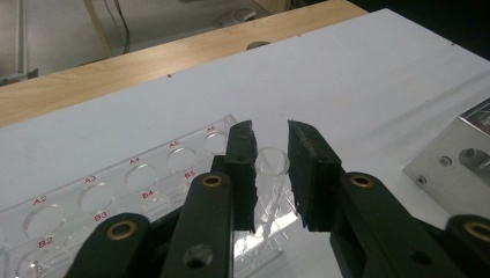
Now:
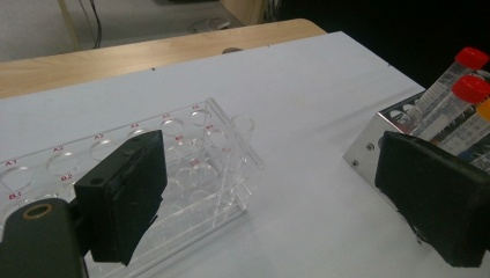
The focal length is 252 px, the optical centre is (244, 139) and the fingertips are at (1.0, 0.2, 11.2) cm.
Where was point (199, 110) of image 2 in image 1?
[216, 132]
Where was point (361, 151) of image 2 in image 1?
[431, 165]
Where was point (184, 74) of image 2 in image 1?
[203, 79]
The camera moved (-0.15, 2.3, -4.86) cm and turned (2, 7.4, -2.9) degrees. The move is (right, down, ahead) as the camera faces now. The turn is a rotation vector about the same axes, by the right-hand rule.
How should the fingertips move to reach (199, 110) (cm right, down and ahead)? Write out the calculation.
Same point in image 1: (216, 132)
Lens distortion: small
Without the rotation = (216, 132) rotated by (-2, -7.4, 2.9) degrees = (183, 138)
Parallax in y = 138 - 110 = 28 px
Pixels from centre = 138 - 139 = -1 px
Depth = (focal length * move down - pixels from centre * move ahead) / parallax = (252 * 2.3 - (-1) * (-4.86)) / 28 = (579.6 - 4.86) / 28 = 574.74 / 28 = 20.5 cm
Right of the camera = (x - centre x) * depth / focal length = (199 - 244) * 20.5 / 252 = -3.7 cm
Down from the camera = (y - centre y) * depth / focal length = (110 - 139) * 20.5 / 252 = -2.4 cm
Offset = (right, down, depth) - fingertips = (-3.7, -2.4, 20.5) - (1.0, 0.2, 11.2) = (-4.7, -2.6, 9.3) cm
Between the fingers? no
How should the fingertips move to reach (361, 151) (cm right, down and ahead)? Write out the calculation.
Same point in image 1: (431, 165)
Lens distortion: small
Without the rotation = (431, 165) rotated by (-2, -7.4, 2.9) degrees = (384, 179)
Parallax in y = 179 - 151 = 28 px
Pixels from centre = 179 - 139 = 40 px
Depth = (focal length * move down - pixels from centre * move ahead) / parallax = (252 * 2.3 - 40 * (-4.86)) / 28 = (579.6 - (-194.4)) / 28 = 774 / 28 = 27.6 cm
Right of the camera = (x - centre x) * depth / focal length = (361 - 244) * 27.6 / 252 = 12.8 cm
Down from the camera = (y - centre y) * depth / focal length = (151 - 139) * 27.6 / 252 = 1.3 cm
Offset = (right, down, depth) - fingertips = (12.8, 1.3, 27.6) - (1.0, 0.2, 11.2) = (11.8, 1.1, 16.4) cm
Between the fingers? no
